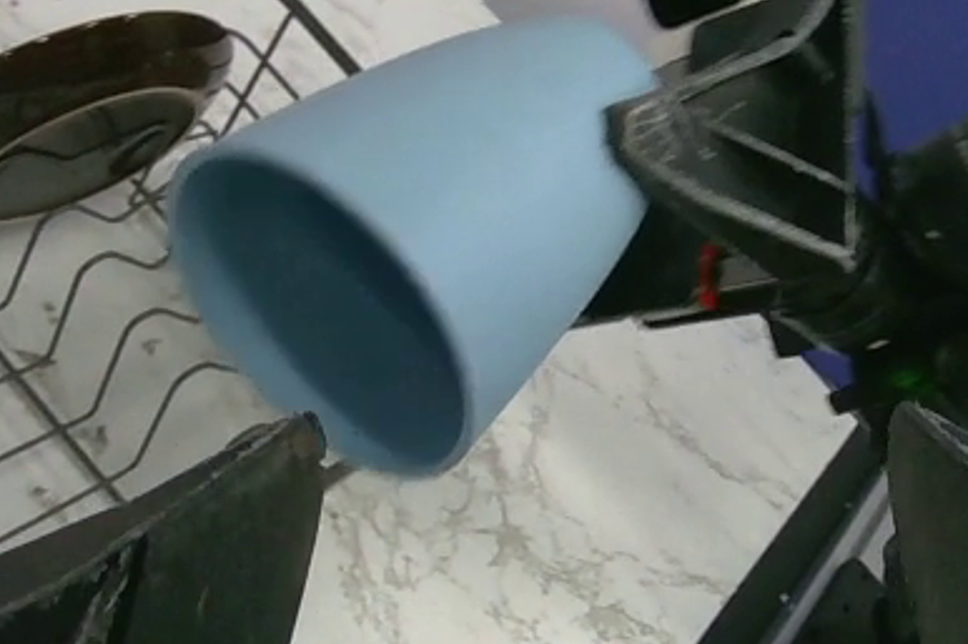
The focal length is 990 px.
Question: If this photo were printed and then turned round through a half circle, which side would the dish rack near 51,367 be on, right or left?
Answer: right

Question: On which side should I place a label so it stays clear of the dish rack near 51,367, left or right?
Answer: right

